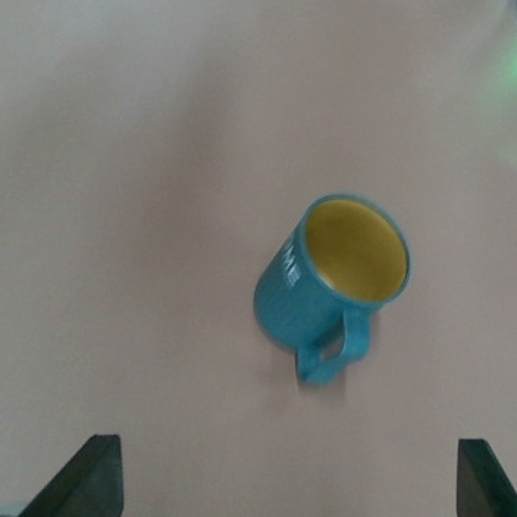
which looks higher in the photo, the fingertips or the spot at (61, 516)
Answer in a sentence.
The fingertips are higher in the photo.
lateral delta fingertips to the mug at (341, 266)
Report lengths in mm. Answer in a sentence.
The left-right offset of the mug at (341, 266) with respect to the end effector is 20 millimeters right.
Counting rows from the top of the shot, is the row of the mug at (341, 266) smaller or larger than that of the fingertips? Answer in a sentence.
The row number is smaller for the mug at (341, 266).
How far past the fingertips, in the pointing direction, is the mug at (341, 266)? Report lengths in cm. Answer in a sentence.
Along the tool axis, the mug at (341, 266) sits beyond the tool tip by 24.0 centimeters.
